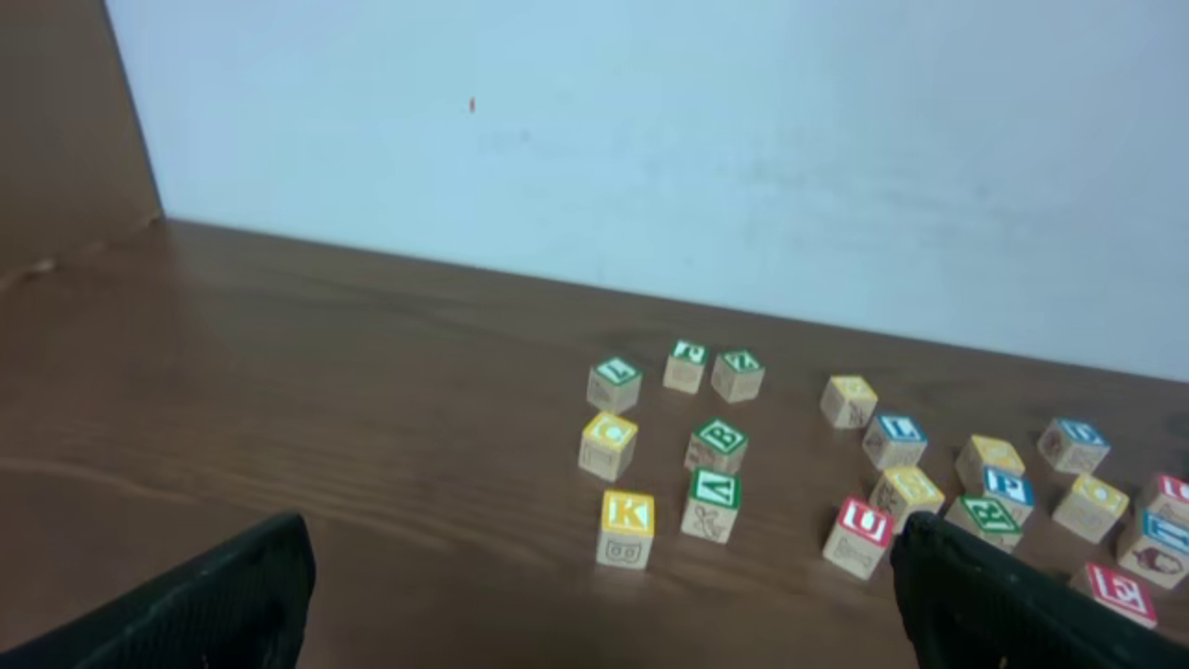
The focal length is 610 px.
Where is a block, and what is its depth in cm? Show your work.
Pixel: (628, 508)
Opposite edges: (622, 567), (631, 494)
Span in the image = √((631 − 622)² + (567 − 494)²) = 74 px
Real span ≈ 4.2 cm
Depth = focal length × real span ÷ span in the image = 610 × 4.2 ÷ 74 = 34.6 cm
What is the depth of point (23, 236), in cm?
52.1
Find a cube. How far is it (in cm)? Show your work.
Pixel: (861, 536)
Opposite edges: (844, 568), (874, 508)
Span in the image = √((874 − 844)² + (568 − 508)²) = 67 px
Real span ≈ 4.1 cm
Depth = focal length × real span ÷ span in the image = 610 × 4.1 ÷ 67 = 37.3 cm
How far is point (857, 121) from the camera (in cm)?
53.6
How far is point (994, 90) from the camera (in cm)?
51.1
